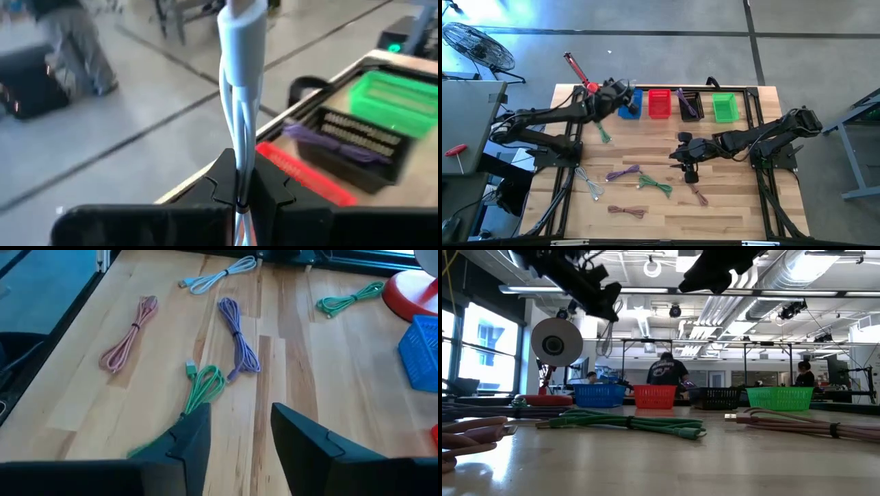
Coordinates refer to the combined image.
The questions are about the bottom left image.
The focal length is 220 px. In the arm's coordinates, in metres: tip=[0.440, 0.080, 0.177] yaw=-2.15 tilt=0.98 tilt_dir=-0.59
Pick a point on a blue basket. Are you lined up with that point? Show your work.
Blue basket: at (419, 359)
Spot straight below the gripper: (229, 479)
Gap right in the image: about 0.282 m
Gap up in the image: about 0.158 m
Image right, in the arm's axes = (cos(yaw), sin(yaw)) = (cos(-2.15), sin(-2.15)) = (-0.547, -0.837)
Image up, in the arm's axes = (-sin(yaw), cos(yaw)) = (0.837, -0.547)
Move = gap right * image right + gap up * image up = 0.282 * (-0.547, -0.837) + 0.158 * (0.837, -0.547) = (-0.022, -0.322) m
New position = tip + move = (0.440, 0.080) + (-0.022, -0.322) = (0.418, -0.242) m
Distance to move = sqrt((-0.022)^2 + (-0.322)^2) = 0.323 m
Lined up (within 0.02 m)? 0.323 >= 0.02, so no
